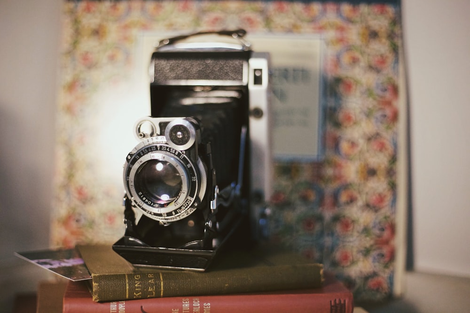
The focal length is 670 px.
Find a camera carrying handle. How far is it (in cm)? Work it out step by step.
Location: (226, 33)
Endpoints: (159, 41), (245, 34)
Apparent span = √((245 - 159)² + (41 - 34)²) = 86 px
Actual span ≈ 7.2 cm
Distance = focal length × actual span / apparent span = 670 × 7.2 / 86 = 56.1 cm
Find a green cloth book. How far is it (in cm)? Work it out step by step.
Location: (198, 283)
Endpoints: (93, 277), (322, 273)
Apparent span = √((322 - 93)² + (277 - 273)²) = 229 px
Actual span ≈ 15.3 cm
Distance = focal length × actual span / apparent span = 670 × 15.3 / 229 = 44.8 cm
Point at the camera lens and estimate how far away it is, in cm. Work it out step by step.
Location: (159, 181)
Endpoints: (139, 168), (178, 194)
Apparent span = √((178 - 139)² + (194 - 168)²) = 47 px
Actual span ≈ 3.1 cm
Distance = focal length × actual span / apparent span = 670 × 3.1 / 47 = 44.2 cm
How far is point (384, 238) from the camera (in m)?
0.603
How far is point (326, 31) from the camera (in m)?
0.601
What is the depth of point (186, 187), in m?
0.431
